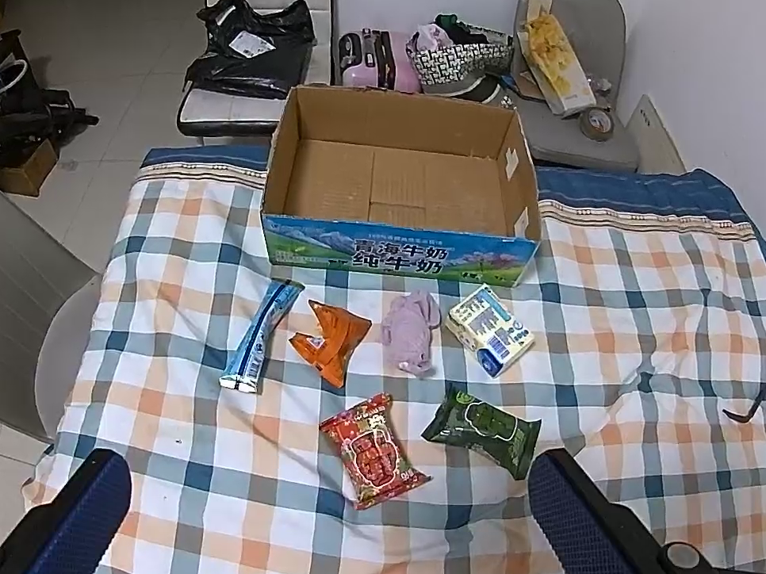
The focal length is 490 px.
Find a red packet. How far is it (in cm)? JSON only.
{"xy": [374, 453], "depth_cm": 50.8}
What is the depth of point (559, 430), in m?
0.540
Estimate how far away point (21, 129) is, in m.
1.593
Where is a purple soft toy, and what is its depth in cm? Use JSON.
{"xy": [410, 331], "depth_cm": 57.3}
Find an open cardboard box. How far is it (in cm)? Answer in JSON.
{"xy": [399, 251], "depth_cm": 59.5}
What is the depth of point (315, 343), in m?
0.572
